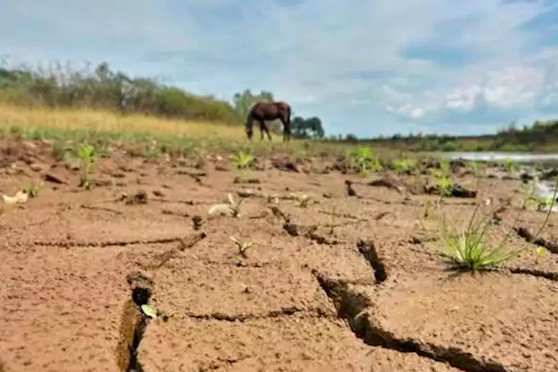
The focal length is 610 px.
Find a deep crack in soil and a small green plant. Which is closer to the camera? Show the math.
Deep crack in soil: at (133, 342), depth ≈ 73.4 cm
Small green plant: at (478, 244), depth ≈ 98.8 cm
Comparison: 73.4 < 98.8
Answer: deep crack in soil
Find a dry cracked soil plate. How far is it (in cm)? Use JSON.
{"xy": [530, 334], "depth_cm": 72.4}
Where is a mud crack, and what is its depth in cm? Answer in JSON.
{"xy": [448, 356], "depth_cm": 67.9}
